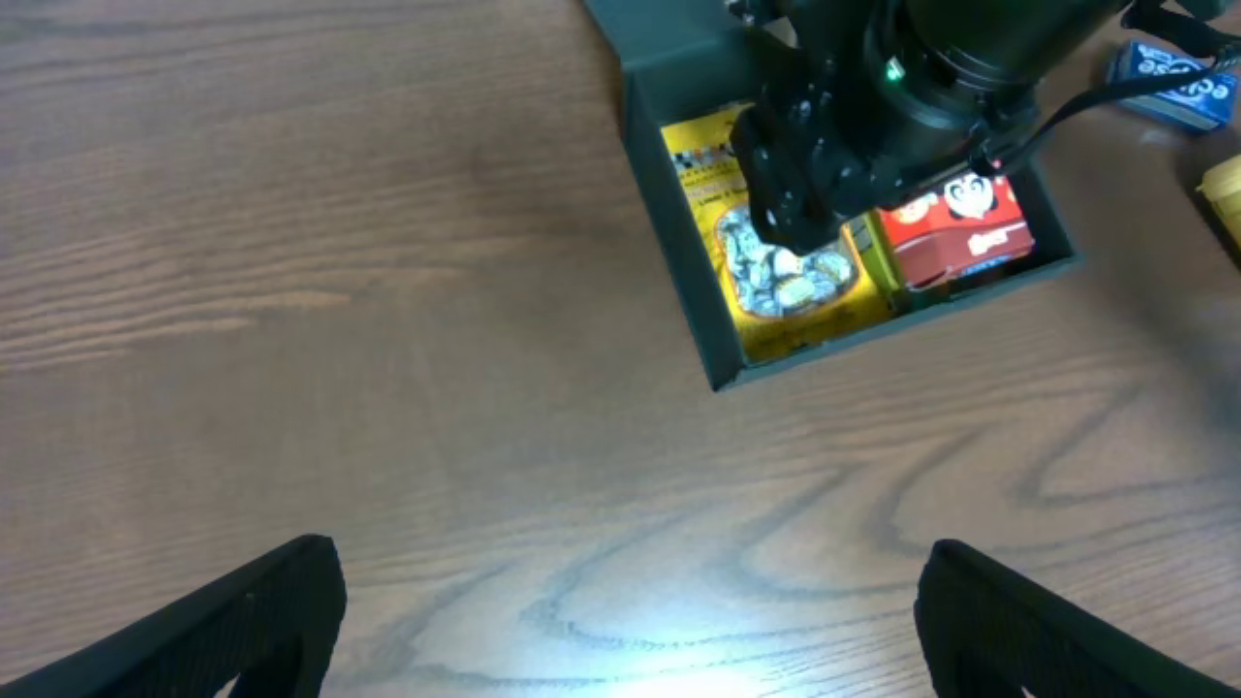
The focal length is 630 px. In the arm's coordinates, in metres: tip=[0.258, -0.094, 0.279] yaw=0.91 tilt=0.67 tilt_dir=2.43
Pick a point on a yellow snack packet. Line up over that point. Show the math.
Yellow snack packet: pixel (807, 299)
Where the gripper would land: (602, 508)
Error right in the picture ~ 0.119 m
Error up in the picture ~ 0.122 m
Picture right, in the arm's axes = (cos(yaw), sin(yaw)) = (cos(0.91), sin(0.91)) = (0.614, 0.790)
Picture up, in the arm's axes = (-sin(yaw), cos(yaw)) = (-0.790, 0.614)
Move = error right * picture right + error up * picture up = 0.119 * (0.614, 0.790) + 0.122 * (-0.790, 0.614) = (-0.023, 0.169) m
Target = tip + move = (0.258, -0.094) + (-0.023, 0.169) = (0.235, 0.075) m
Distance to move = sqrt((-0.023)**2 + 0.169**2) = 0.171 m
Lined up before moving (within 0.02 m)? 0.171 >= 0.02, so no
